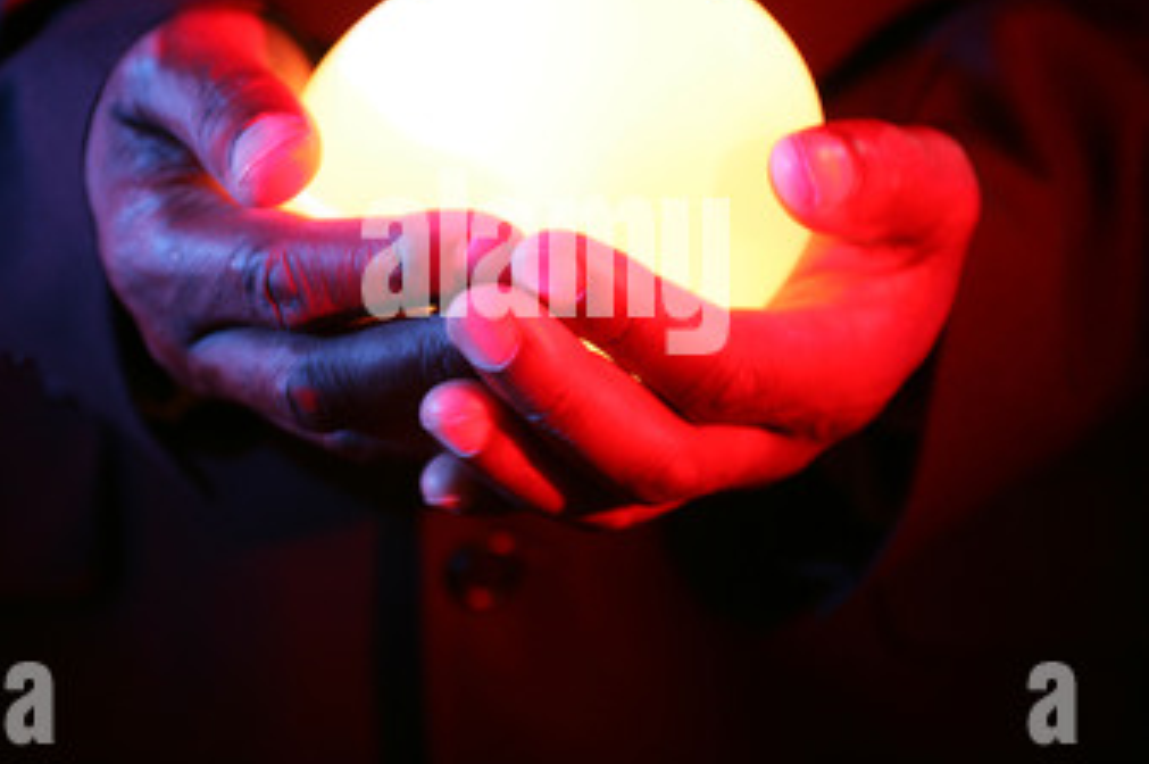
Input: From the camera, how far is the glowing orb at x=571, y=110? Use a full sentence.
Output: The glowing orb at x=571, y=110 appears at a camera distance of 0.423 meters.
